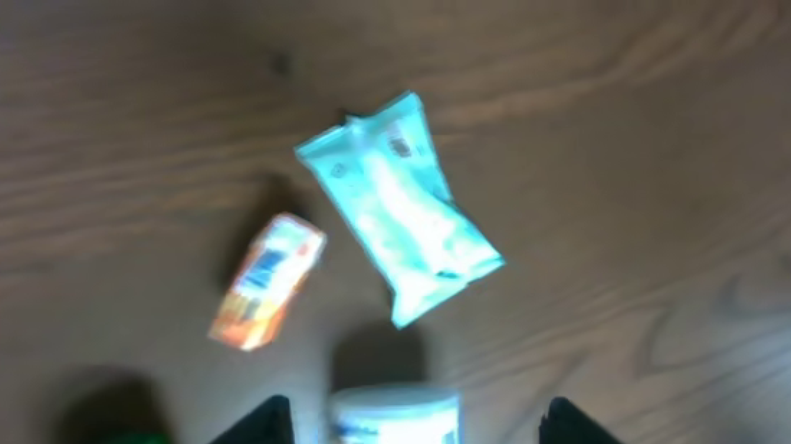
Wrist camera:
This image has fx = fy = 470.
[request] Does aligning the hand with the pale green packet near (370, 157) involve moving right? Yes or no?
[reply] no
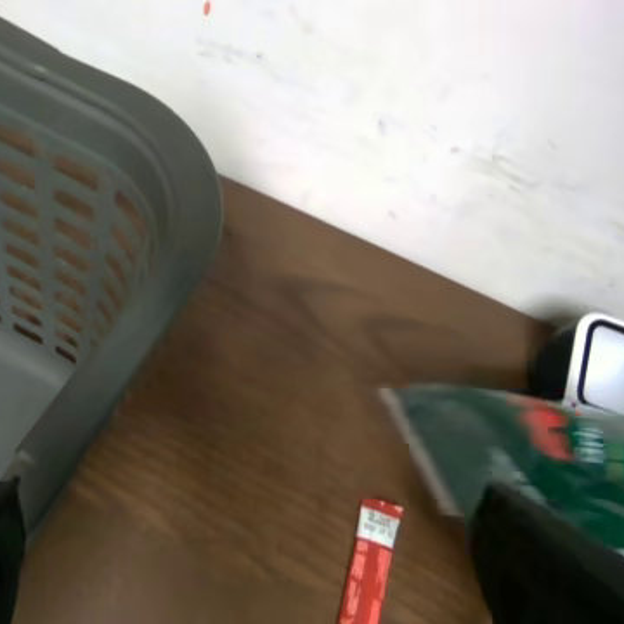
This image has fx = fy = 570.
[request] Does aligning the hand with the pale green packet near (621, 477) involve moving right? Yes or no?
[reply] yes
